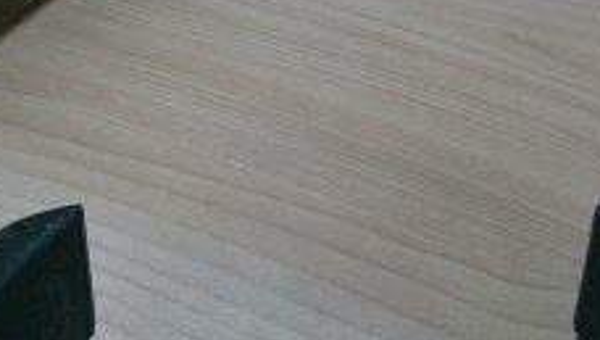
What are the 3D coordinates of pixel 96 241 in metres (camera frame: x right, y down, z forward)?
(-0.051, 0.018, 0.141)

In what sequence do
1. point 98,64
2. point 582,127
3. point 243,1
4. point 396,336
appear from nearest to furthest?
point 396,336, point 582,127, point 98,64, point 243,1

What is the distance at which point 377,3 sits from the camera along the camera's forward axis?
0.697 feet

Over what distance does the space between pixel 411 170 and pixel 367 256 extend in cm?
3.2

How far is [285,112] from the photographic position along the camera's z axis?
0.566 ft

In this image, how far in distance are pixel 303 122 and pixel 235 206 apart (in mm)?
36

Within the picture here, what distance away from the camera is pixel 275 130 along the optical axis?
0.17 meters

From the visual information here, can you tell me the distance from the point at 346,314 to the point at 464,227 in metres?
0.04

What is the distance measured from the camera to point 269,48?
194 millimetres

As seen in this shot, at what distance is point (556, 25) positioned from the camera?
20.2cm

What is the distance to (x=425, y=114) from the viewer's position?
0.562ft

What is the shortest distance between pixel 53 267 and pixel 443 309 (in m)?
0.08

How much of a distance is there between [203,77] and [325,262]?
79mm

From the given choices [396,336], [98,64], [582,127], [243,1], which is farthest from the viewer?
[243,1]

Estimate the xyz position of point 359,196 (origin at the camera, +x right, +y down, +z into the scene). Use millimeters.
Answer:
(15, 7, 150)

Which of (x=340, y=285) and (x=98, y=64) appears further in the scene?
(x=98, y=64)

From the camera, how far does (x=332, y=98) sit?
0.579ft

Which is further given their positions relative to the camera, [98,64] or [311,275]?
[98,64]

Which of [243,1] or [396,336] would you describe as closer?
[396,336]

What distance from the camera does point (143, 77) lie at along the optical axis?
184mm

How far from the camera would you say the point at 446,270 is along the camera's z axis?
0.443 ft

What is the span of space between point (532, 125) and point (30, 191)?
142 mm

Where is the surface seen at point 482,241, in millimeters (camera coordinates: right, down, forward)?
(45, 17, 141)
